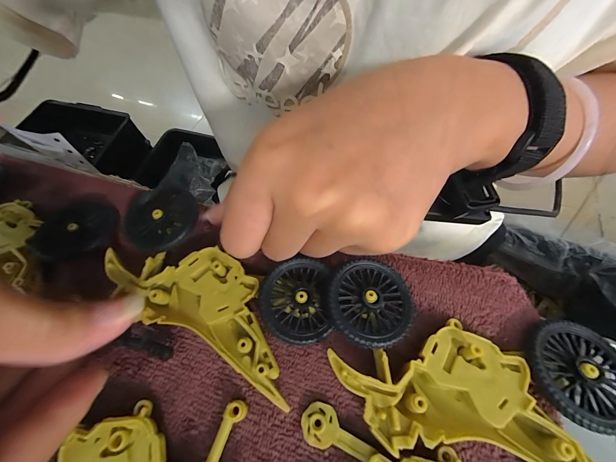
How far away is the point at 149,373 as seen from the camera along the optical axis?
116 mm

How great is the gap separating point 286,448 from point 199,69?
0.790ft

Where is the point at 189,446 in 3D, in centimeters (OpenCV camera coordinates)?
(-4.7, 8.5, 10.4)

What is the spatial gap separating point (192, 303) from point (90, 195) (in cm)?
10.1

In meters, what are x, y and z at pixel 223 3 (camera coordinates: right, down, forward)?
(-0.047, -0.127, 0.146)

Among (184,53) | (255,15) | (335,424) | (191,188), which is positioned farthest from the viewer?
(191,188)

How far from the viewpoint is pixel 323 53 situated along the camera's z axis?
0.521 ft

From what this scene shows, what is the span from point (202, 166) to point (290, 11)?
0.87 m

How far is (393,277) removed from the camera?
0.12 metres

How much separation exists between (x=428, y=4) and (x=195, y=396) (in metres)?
0.21

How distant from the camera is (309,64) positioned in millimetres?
166

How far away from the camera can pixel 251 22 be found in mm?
150

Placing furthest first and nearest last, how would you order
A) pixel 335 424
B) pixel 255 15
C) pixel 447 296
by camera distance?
pixel 255 15, pixel 447 296, pixel 335 424

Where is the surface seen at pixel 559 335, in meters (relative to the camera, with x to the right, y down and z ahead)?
(0.104, 0.043, 0.109)

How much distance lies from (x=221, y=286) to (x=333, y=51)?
0.489 ft

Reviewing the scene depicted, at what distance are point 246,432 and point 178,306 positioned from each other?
0.06m

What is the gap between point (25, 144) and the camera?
0.709 feet

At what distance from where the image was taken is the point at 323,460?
100mm

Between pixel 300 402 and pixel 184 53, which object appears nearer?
pixel 300 402

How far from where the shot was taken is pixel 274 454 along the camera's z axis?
0.10 m

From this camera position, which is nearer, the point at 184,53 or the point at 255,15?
the point at 255,15

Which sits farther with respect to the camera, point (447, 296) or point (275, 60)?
point (275, 60)

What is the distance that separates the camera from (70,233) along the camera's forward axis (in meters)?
0.14
